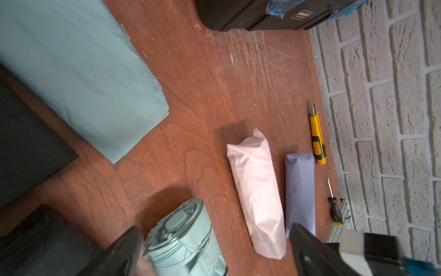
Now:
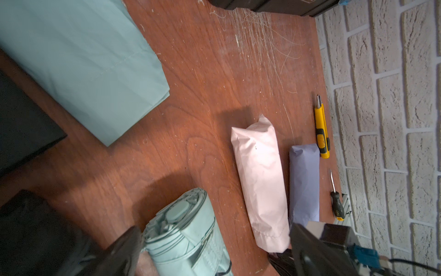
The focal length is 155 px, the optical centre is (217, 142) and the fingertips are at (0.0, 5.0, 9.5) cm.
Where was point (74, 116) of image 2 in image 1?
[85, 138]
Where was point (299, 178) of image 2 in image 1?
[294, 186]
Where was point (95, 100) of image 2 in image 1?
[103, 124]
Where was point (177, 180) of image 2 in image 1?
[176, 191]
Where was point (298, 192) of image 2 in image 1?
[294, 199]
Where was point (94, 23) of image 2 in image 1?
[103, 57]
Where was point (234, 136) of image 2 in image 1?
[229, 152]
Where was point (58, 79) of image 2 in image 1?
[72, 108]
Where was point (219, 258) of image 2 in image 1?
[215, 264]
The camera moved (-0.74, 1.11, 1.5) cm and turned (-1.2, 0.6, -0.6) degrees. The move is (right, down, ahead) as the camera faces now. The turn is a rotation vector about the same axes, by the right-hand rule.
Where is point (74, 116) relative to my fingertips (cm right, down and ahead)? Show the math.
Match in image 1: (85, 138)
Lens distortion: small
With the camera's turn undone = (85, 138) rotated by (1.2, -0.6, 0.6) degrees = (82, 133)
Parallax in y = 133 - 116 = 17 px
Pixels from centre = 133 - 142 = -9 px
Depth = (focal length · move down - pixels from centre · move ahead) / parallax = (155 · 1.11 - (-9) · 1.5) / 17 = (172.05 - (-13.5)) / 17 = 185.55 / 17 = 10.9 cm
Right of the camera = (x - centre x) · depth / focal length = (74 - 217) · 10.9 / 155 = -10.1 cm
Down from the camera = (y - centre y) · depth / focal length = (116 - 142) · 10.9 / 155 = -1.8 cm
Offset = (right, down, depth) - fingertips = (-10.1, -1.8, 10.9) - (0.0, 5.0, 9.5) = (-10.1, -6.8, 1.4) cm
Between the fingers? no
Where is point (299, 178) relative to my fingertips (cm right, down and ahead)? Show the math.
Match in image 1: (294, 186)
Lens distortion: small
With the camera's turn undone = (294, 186) rotated by (1.2, -0.6, 0.6) degrees = (291, 183)
Parallax in x = 291 - 299 = -8 px, too small to triangulate
Depth by eye ≈ 29.1 cm
Right of the camera ≈ 15.5 cm
Down from the camera ≈ 6.4 cm
Offset = (right, down, depth) - fingertips = (15.5, 6.4, 29.1) - (0.0, 5.0, 9.5) = (15.5, 1.4, 19.6) cm
Between the fingers? no
